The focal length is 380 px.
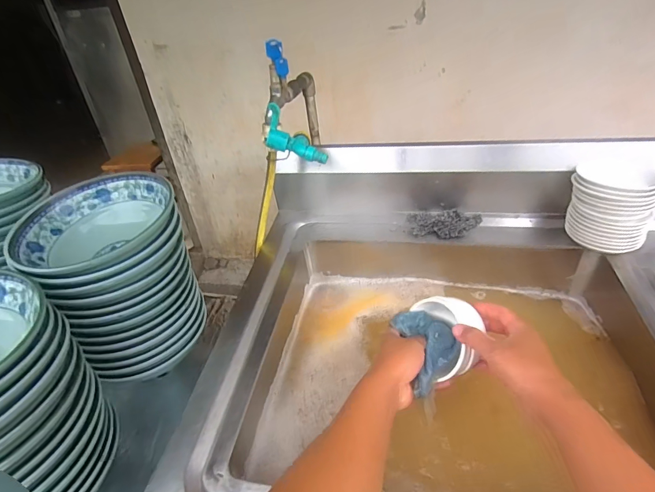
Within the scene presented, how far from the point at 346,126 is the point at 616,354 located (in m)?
1.05

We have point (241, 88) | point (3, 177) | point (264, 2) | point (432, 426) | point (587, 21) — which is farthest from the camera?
point (241, 88)

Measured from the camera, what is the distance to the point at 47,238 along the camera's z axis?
0.47 meters

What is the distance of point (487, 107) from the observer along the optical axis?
1176mm

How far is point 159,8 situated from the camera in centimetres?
121.3

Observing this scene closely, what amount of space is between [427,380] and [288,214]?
0.41 metres

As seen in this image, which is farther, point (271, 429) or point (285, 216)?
point (285, 216)

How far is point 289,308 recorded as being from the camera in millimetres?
609

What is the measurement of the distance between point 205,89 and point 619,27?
4.147 feet

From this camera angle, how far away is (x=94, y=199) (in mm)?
509

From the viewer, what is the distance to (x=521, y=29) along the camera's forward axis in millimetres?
1046

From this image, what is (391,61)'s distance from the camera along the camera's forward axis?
47.08 inches

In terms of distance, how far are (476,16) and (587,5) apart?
10.70 inches

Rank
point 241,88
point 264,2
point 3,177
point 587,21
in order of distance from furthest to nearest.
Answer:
point 241,88
point 264,2
point 587,21
point 3,177

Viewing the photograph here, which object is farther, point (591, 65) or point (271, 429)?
point (591, 65)

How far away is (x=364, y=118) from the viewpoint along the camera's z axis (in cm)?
131.3

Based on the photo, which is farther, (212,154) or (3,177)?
(212,154)

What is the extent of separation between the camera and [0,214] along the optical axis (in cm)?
57.3

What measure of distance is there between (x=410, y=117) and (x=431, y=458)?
1076 millimetres

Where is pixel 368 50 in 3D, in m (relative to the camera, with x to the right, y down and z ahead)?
(0.131, -0.626, 1.201)

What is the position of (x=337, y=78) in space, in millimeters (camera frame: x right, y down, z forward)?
(33, -566, 1271)

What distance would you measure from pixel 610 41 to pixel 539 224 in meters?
0.74

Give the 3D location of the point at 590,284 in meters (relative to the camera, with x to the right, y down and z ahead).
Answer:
(0.427, 0.062, 0.603)
